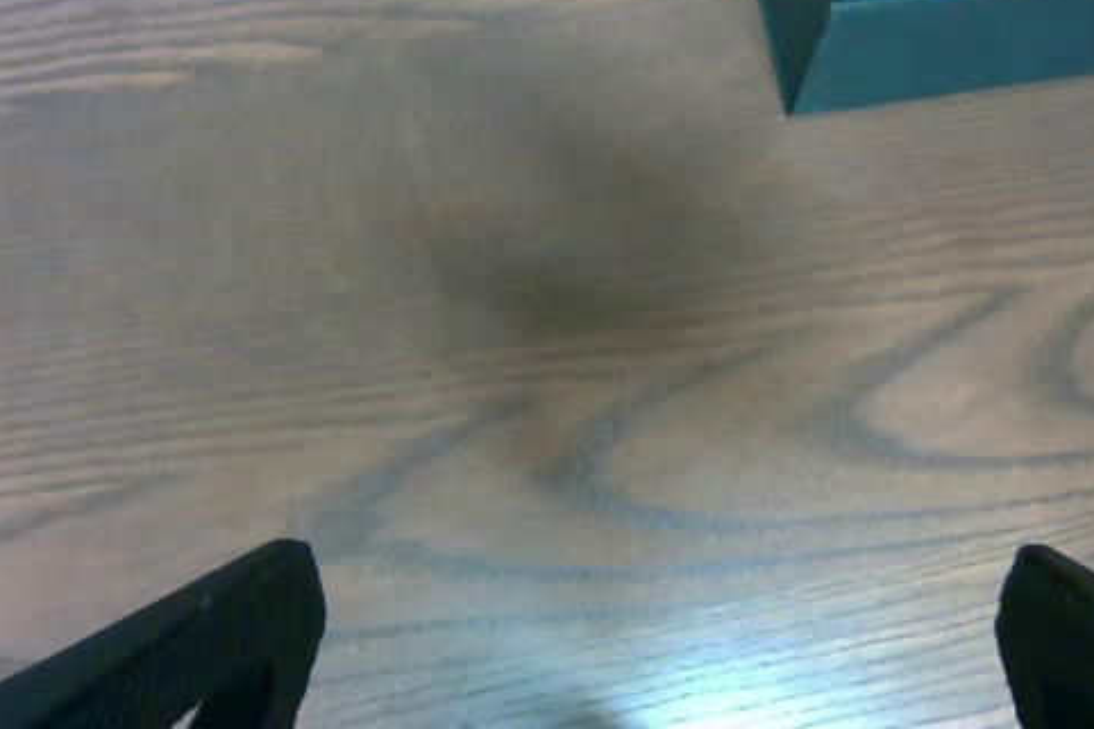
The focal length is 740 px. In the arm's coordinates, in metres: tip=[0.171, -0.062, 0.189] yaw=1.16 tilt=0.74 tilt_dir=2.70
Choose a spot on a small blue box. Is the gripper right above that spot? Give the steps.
Small blue box: at (879, 48)
Where the gripper would land: (633, 551)
Offset right in the picture ≈ 0.093 m
Offset up in the picture ≈ 0.192 m
Picture right, in the arm's axes = (cos(yaw), sin(yaw)) = (cos(1.16), sin(1.16)) = (0.399, 0.917)
Picture up, in the arm's axes = (-sin(yaw), cos(yaw)) = (-0.917, 0.399)
Move = offset right × picture right + offset up × picture up = 0.093 × (0.399, 0.917) + 0.192 × (-0.917, 0.399) = (-0.139, 0.162) m
New position = tip + move = (0.171, -0.062) + (-0.139, 0.162) = (0.032, 0.100) m
Distance to move = √((-0.139)² + 0.162²) = 0.213 m
Lined up (within 0.02 m)? 0.213 ≥ 0.02, so no
